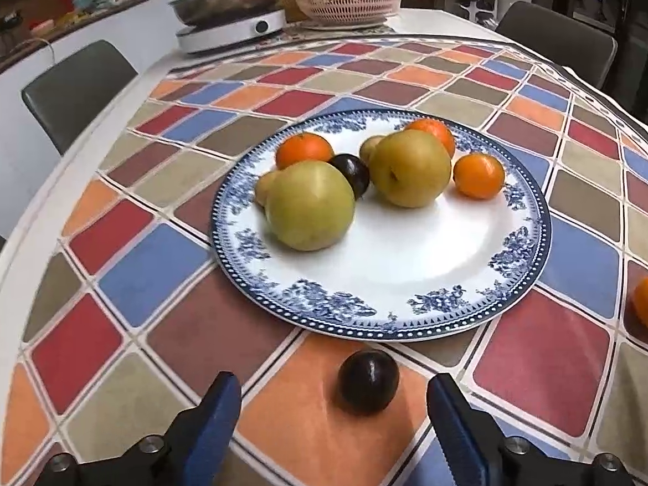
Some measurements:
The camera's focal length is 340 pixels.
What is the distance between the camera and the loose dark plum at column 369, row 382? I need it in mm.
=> 126 millimetres.
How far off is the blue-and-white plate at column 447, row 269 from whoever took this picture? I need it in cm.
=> 17 centimetres.
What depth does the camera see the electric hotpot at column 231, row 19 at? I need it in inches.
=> 20 inches.
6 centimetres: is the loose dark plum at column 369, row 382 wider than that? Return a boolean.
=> False
